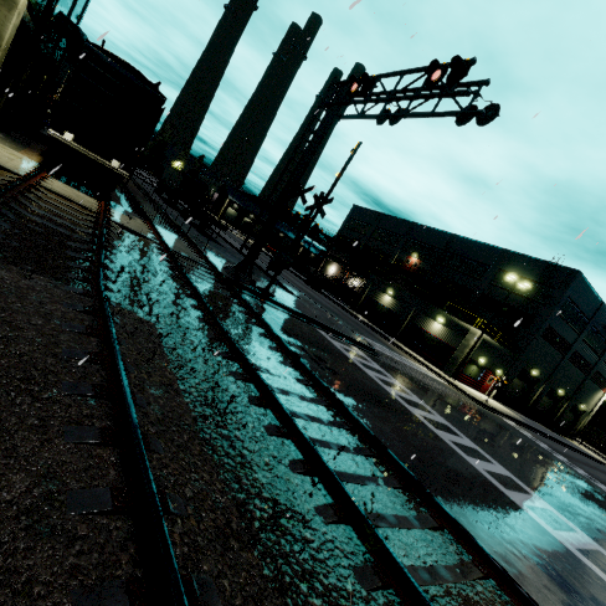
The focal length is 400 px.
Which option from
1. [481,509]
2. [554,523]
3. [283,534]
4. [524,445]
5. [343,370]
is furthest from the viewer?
[524,445]

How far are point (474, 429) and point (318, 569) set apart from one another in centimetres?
1588

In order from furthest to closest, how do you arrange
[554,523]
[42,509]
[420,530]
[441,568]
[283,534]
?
[554,523], [420,530], [441,568], [283,534], [42,509]

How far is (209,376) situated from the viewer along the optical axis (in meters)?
6.36

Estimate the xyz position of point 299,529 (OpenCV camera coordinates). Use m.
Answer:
(-0.03, 2.31, 3.84)

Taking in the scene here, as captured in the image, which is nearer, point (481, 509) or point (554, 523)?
point (481, 509)

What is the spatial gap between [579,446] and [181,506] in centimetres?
6127

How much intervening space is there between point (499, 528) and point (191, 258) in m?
13.3

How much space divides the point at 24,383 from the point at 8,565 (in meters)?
2.04

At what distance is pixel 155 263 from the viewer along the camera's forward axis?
11958 mm

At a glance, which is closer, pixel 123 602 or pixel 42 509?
pixel 123 602

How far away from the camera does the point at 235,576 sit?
2.94 meters

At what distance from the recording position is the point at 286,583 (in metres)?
3.17

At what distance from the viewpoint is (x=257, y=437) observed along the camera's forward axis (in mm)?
5156

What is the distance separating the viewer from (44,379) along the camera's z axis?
13.3ft

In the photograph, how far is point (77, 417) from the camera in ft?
12.3

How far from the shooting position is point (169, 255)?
1360 cm

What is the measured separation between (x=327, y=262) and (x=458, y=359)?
1564 inches

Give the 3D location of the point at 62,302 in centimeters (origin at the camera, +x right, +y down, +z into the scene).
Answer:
(-356, 2, 611)

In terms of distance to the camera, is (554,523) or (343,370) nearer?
(554,523)

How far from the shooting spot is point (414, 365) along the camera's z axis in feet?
95.1

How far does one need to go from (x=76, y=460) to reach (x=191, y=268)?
11.4m

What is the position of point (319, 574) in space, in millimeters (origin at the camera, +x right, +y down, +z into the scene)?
(156, 2469, 3395)
